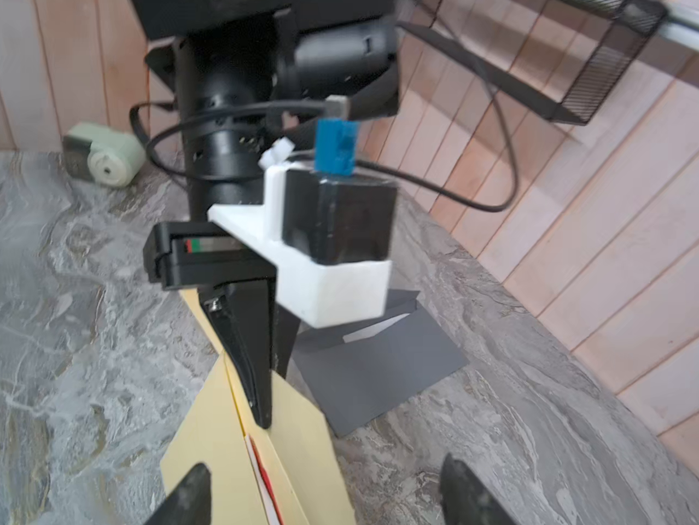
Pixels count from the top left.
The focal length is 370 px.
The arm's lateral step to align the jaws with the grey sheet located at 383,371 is 6 centimetres to the right.
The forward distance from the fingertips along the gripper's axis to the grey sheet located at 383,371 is 28 centimetres.
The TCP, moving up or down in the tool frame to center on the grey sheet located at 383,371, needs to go 21 centimetres down.
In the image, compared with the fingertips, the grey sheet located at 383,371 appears higher.
